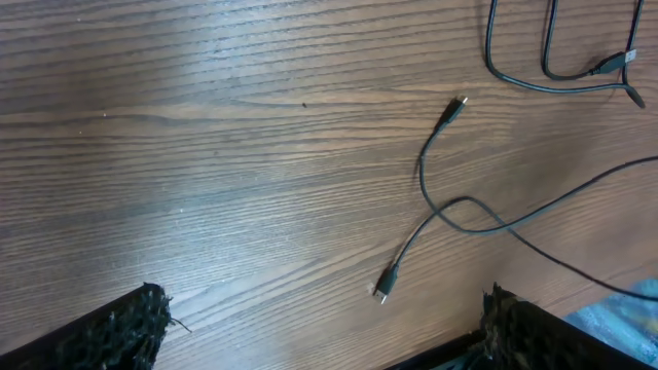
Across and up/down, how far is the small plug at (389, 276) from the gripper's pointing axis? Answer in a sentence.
Move 0.069 m right and 0.194 m down.
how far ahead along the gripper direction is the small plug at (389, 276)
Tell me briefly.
Close to 0.231 m.
